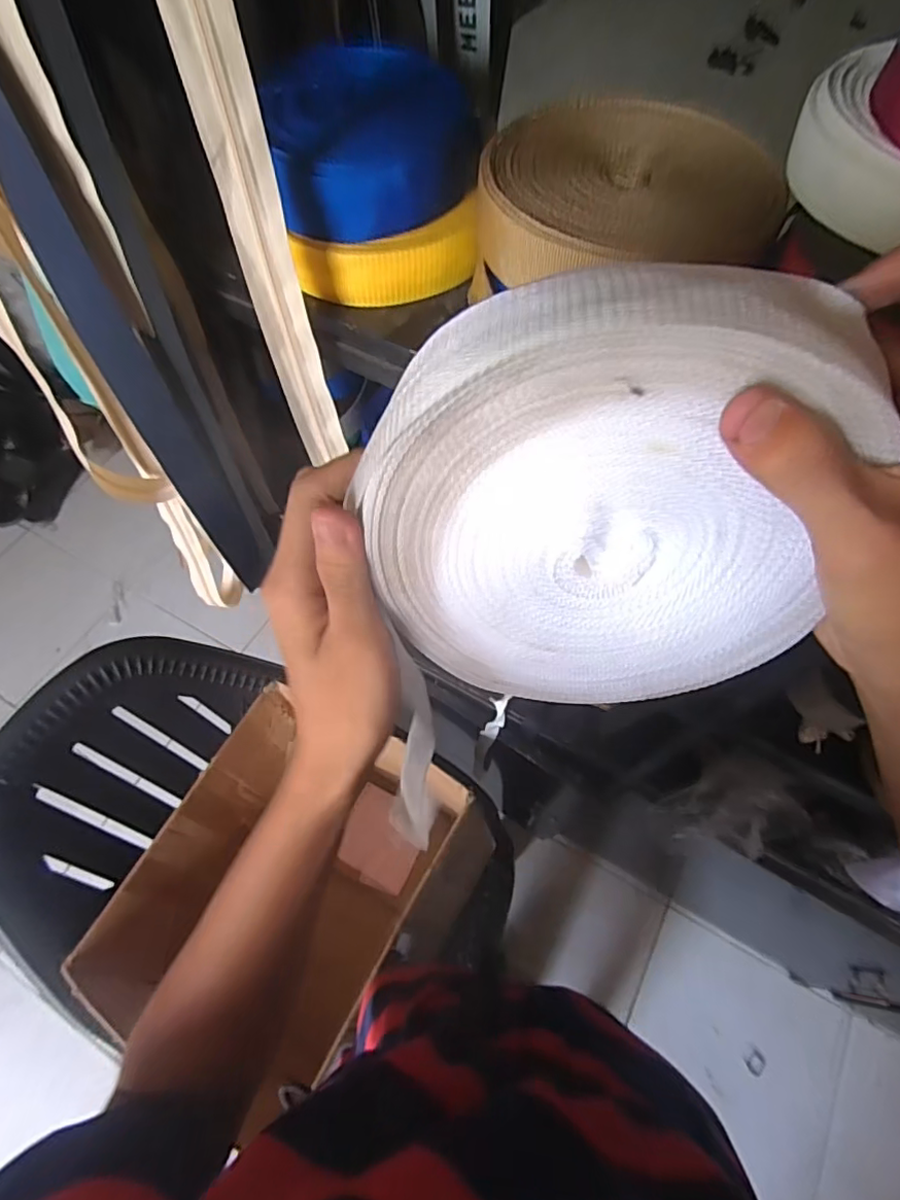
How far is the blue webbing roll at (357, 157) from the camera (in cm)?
36.4
